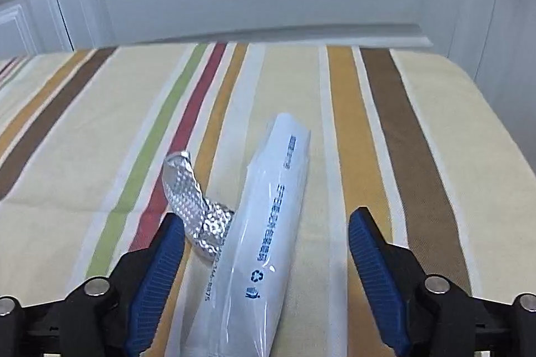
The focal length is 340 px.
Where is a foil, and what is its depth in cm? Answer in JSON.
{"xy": [206, 221], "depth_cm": 15.9}
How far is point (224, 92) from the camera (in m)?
0.263
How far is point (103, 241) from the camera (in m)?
0.164
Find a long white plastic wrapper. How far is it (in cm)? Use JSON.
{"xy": [228, 343], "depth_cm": 10.4}
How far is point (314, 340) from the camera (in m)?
0.123
